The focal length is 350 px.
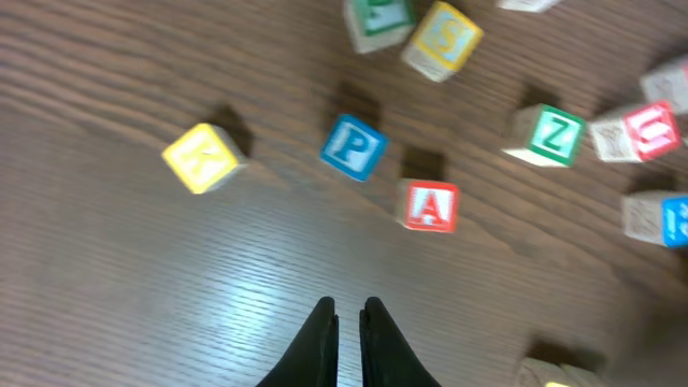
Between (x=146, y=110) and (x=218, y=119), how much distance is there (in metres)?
0.04

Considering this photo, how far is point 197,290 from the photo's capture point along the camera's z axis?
23.3cm

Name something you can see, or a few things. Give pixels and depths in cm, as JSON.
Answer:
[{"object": "yellow cube", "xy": [201, 157], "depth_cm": 19.6}]

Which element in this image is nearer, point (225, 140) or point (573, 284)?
point (225, 140)

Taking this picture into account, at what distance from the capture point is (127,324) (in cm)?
23.2

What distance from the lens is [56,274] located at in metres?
0.23

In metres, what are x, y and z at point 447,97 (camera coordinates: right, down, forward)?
(0.068, -0.065, 0.234)

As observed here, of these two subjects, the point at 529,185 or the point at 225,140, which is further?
the point at 529,185

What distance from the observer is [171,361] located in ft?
0.78

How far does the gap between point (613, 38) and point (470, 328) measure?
226 millimetres

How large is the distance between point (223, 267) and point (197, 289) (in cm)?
2.3

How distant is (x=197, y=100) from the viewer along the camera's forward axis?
8.74 inches

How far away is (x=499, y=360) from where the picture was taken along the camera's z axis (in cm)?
25.4

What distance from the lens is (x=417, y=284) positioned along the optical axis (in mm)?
244

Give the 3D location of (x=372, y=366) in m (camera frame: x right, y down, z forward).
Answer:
(0.005, 0.033, 0.068)

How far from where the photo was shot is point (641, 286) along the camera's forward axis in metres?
0.26

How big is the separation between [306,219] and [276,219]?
0.02 m
